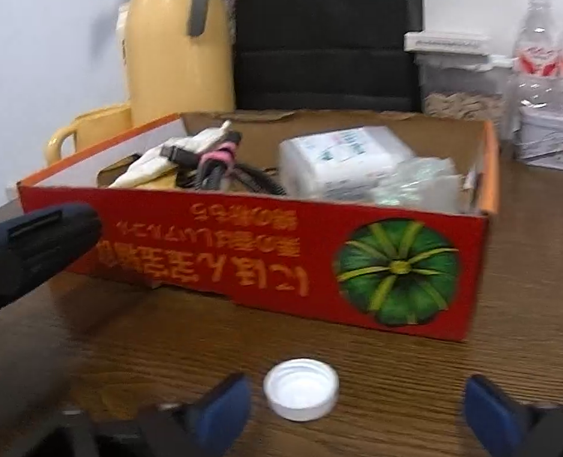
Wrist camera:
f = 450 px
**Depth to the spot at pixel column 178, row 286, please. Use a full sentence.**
The camera depth at the spot at pixel column 178, row 286 is 27.7 cm.

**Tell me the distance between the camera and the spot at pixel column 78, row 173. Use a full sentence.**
By my estimate, the spot at pixel column 78, row 173 is 35.7 cm from the camera.

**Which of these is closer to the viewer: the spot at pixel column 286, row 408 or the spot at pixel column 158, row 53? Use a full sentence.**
The spot at pixel column 286, row 408 and the spot at pixel column 158, row 53 differ in depth, and the closer of them is the spot at pixel column 286, row 408.

